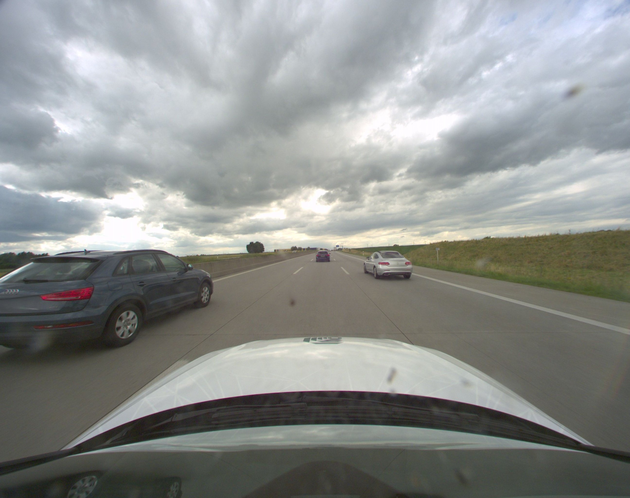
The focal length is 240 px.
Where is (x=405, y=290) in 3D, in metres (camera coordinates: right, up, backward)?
(3.08, -1.53, -8.43)

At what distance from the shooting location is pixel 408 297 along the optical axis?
729 cm

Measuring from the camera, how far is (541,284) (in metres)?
9.11

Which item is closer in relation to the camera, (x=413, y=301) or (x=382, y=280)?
(x=413, y=301)

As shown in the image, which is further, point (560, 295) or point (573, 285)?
point (573, 285)

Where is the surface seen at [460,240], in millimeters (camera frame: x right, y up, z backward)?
(32163, 1536, -53845)

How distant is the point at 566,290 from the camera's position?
7981mm

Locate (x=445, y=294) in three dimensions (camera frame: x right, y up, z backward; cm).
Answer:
(412, -150, -769)

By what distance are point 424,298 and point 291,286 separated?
17.0 ft

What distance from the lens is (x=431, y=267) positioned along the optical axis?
1815 cm

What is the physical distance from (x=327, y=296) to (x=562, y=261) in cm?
3002

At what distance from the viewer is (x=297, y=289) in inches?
352

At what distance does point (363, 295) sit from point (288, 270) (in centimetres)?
1066

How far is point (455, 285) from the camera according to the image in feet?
30.6

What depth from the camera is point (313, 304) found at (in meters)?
6.56

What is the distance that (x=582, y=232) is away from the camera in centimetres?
2909

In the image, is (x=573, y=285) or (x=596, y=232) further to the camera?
(x=596, y=232)

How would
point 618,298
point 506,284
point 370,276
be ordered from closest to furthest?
point 618,298 → point 506,284 → point 370,276

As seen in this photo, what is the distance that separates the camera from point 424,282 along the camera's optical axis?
33.4 feet

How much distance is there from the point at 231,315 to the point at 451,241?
62378 mm

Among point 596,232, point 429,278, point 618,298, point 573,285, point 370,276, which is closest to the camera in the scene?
point 618,298

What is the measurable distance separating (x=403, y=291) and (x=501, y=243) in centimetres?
4306

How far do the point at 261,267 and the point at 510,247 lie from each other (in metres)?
37.9
